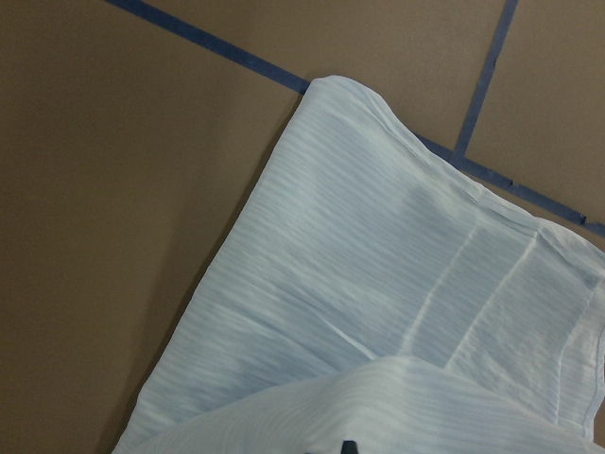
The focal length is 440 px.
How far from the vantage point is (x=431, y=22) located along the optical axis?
32.0 centimetres

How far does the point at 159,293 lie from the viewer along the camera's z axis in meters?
0.285

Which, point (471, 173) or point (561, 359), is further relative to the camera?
point (561, 359)

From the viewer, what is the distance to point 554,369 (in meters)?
0.352

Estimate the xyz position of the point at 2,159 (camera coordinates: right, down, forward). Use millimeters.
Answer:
(-181, -42, 263)

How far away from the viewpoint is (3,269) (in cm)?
26.5

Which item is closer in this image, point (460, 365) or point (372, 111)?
point (372, 111)

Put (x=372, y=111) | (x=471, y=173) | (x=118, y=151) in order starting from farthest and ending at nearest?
1. (x=471, y=173)
2. (x=372, y=111)
3. (x=118, y=151)

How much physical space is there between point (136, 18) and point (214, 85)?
62mm

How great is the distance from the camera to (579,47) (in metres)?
0.349

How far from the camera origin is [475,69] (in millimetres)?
328

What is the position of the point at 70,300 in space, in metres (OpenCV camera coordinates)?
(-0.145, 0.044, 0.274)

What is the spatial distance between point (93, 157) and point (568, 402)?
402mm

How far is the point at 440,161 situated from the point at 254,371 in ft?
0.652

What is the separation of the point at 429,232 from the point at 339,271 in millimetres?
73

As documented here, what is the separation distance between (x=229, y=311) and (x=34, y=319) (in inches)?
4.66

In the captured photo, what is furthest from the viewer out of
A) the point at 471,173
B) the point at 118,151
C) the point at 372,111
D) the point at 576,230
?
the point at 576,230

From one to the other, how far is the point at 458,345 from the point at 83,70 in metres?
0.319

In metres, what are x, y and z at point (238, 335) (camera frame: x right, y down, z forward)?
(-0.043, 0.071, 0.296)

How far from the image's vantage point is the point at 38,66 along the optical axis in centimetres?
26.6

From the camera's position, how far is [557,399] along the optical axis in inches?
13.92

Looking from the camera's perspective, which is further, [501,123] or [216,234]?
[501,123]

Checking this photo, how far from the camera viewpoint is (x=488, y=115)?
0.331m
